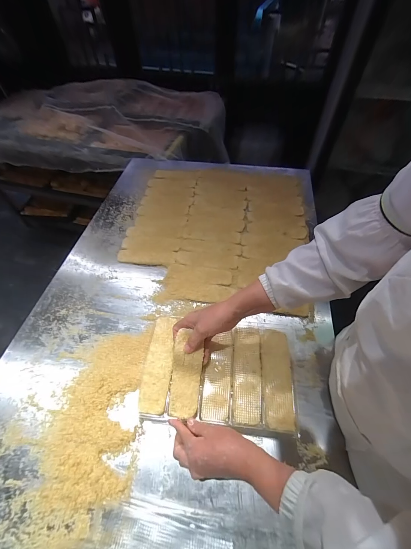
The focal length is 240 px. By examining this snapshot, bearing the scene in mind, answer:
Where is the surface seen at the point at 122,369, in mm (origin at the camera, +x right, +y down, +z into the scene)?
(-191, 219, 544)

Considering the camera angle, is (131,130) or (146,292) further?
(131,130)

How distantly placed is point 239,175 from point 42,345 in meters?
0.89

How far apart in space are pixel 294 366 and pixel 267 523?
27.6 cm

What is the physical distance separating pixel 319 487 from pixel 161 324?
0.38m

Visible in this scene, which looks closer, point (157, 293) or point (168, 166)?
point (157, 293)

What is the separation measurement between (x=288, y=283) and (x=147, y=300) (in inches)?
15.96

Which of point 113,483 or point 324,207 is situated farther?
point 324,207

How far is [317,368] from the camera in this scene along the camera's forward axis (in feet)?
1.78

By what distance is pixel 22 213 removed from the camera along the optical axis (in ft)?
5.98

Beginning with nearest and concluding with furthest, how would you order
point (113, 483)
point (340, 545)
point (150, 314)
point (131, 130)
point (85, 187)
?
point (340, 545), point (113, 483), point (150, 314), point (131, 130), point (85, 187)

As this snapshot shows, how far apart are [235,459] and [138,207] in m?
0.81

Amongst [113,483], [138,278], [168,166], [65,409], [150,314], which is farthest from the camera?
[168,166]

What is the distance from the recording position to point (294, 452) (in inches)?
17.80

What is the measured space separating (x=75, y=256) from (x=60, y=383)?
38.3 centimetres

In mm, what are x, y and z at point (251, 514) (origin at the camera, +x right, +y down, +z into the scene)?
(78, 410, 404)

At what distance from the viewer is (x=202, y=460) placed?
0.35 meters

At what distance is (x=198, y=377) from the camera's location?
468 mm

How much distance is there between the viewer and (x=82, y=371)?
1.804 ft

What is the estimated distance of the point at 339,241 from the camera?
34.1 cm

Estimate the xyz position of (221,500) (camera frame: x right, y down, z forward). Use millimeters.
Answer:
(29, 397, 415)

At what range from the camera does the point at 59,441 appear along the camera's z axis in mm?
470

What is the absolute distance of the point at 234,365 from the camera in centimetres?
48.9
